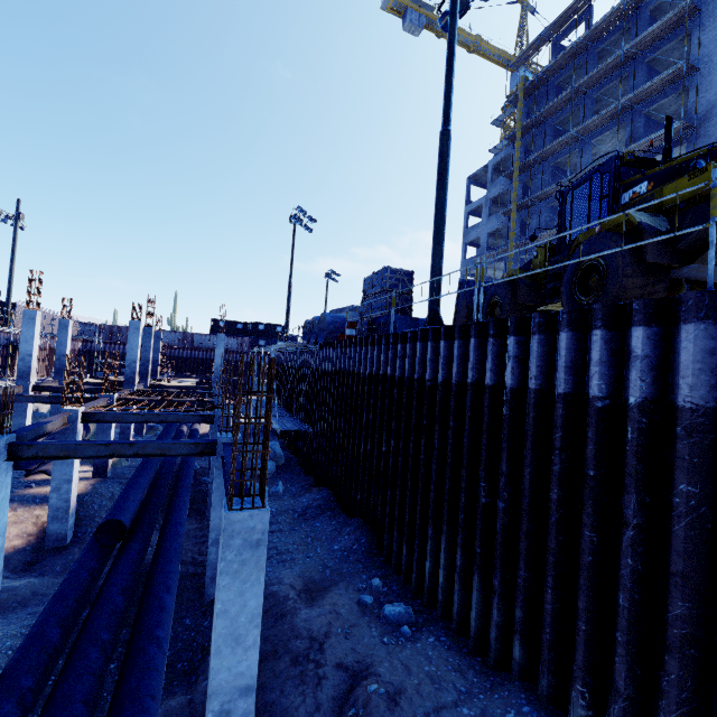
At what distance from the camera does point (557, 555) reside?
516 cm

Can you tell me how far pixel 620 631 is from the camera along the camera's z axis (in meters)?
4.30

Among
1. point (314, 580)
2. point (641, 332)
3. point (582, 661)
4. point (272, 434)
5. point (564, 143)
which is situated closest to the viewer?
point (641, 332)

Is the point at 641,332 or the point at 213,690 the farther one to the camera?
the point at 213,690

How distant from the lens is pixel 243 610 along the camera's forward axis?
4.98 meters

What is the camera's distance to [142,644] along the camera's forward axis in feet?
19.9

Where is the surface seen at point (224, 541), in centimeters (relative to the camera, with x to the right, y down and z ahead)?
(-182, 249, 488)

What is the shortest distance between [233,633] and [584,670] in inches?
184

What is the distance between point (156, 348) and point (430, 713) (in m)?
32.2

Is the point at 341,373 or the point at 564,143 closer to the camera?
the point at 341,373

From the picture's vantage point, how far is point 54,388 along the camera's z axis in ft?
67.0

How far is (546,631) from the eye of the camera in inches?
204

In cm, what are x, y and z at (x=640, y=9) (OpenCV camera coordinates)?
(2186, -2707, 2781)

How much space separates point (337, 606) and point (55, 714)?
4780 millimetres

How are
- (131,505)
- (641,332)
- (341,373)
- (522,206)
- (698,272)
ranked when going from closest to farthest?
(641,332) → (698,272) → (131,505) → (341,373) → (522,206)

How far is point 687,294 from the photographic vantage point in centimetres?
395

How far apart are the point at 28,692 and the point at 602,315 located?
9.70 meters

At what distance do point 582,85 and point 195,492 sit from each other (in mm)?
42353

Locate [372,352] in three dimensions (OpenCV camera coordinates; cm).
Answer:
(46, -20, 1168)

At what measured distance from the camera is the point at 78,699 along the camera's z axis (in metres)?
5.06

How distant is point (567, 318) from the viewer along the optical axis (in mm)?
5266

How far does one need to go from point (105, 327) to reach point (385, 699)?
55446mm

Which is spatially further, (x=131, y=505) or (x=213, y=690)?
(x=131, y=505)
